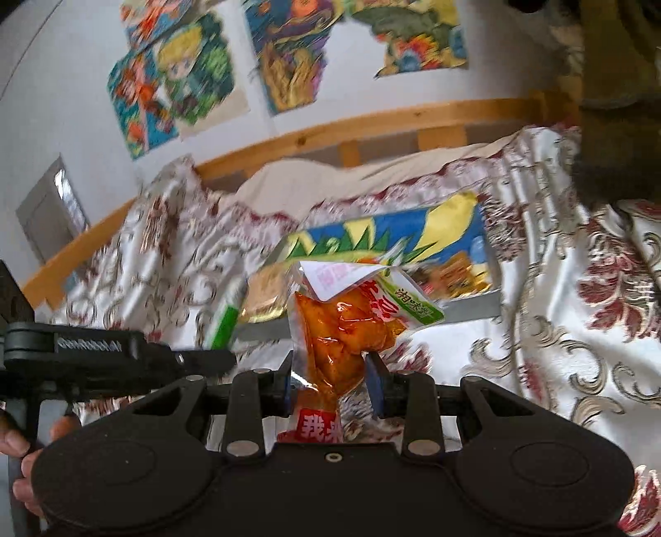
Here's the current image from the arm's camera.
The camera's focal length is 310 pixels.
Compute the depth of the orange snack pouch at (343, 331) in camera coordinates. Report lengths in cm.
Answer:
13.9 cm.
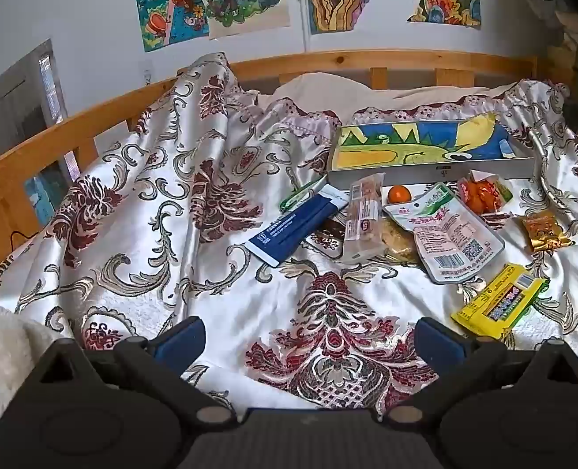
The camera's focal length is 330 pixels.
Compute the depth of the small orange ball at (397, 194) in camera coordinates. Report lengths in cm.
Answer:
43.3 cm.
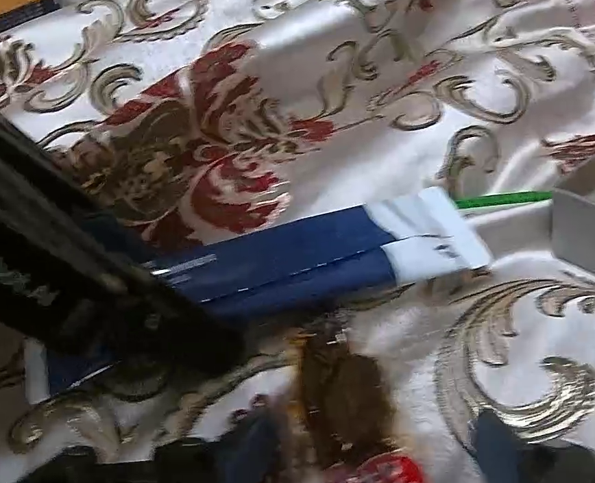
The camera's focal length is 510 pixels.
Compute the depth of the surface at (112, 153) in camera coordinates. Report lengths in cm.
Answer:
23.7 cm.
